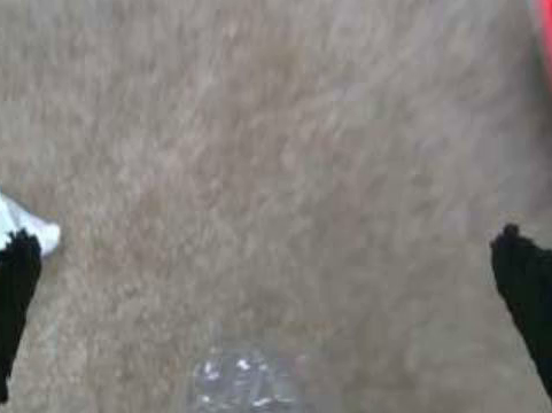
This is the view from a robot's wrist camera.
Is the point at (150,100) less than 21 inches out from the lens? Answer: Yes
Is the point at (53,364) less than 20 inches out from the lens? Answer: Yes
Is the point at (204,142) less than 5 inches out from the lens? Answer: No
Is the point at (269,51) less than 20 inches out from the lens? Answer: Yes
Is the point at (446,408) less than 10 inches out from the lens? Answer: Yes
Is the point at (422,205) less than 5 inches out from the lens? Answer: No
